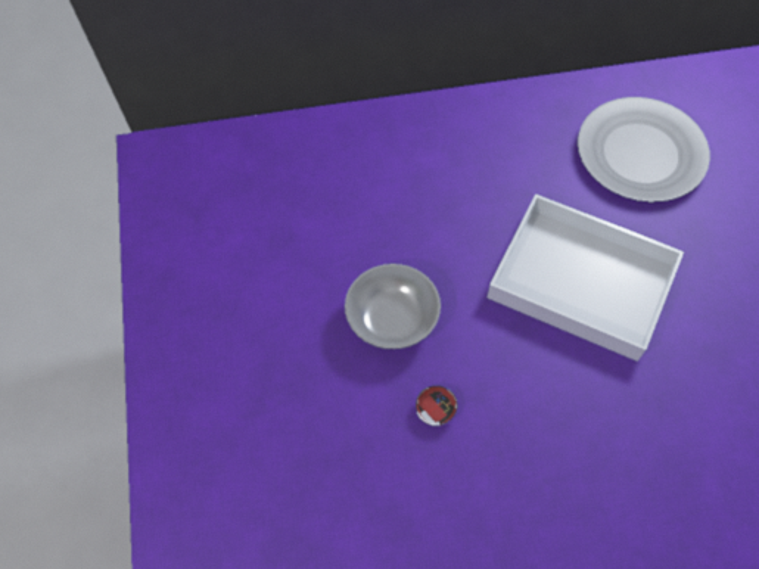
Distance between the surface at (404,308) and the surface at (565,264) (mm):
242
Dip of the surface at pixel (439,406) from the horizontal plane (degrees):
1
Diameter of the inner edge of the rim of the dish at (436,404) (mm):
52
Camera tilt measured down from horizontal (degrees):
60
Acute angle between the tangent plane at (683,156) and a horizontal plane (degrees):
18
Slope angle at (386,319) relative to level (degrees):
0
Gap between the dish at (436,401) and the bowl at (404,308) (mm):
58
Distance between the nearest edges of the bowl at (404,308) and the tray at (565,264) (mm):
73
